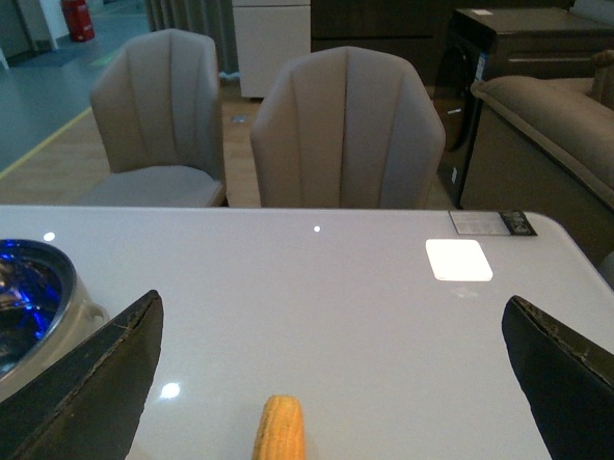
(1) How much distance separates the camera from the corn (mm)? Leave out the unit.
Solution: 372
(2) Determine the lateral and vertical displacement of the end effector required to align it with the corn in the gripper frame. Give it in mm. Leave out the unit. Positive means right and down.
Solution: -25, 285
